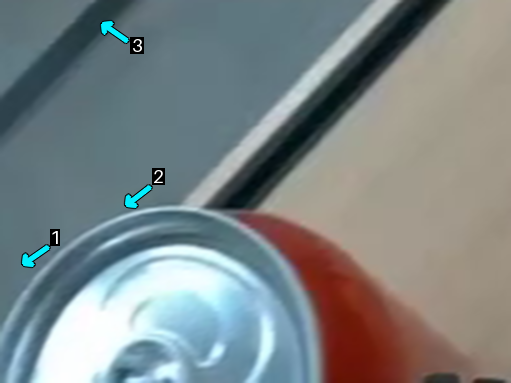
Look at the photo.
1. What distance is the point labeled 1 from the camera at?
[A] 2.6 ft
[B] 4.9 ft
B
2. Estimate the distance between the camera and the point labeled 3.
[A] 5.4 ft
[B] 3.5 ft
A
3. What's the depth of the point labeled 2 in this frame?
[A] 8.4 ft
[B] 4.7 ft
B
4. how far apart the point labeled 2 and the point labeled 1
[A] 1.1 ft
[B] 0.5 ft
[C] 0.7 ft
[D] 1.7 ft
C
